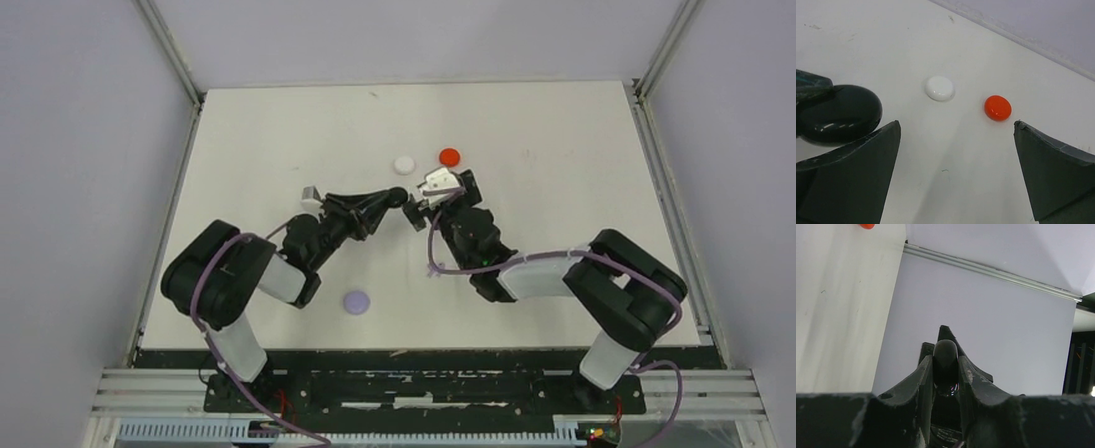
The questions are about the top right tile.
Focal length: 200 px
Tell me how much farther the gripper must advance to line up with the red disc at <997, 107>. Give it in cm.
The red disc at <997, 107> is 12.9 centimeters ahead.
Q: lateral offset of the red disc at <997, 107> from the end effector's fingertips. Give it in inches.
I'd say 2.7 inches to the right.
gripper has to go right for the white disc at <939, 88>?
no
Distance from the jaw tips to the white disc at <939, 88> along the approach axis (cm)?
The white disc at <939, 88>: 14.8 centimeters.
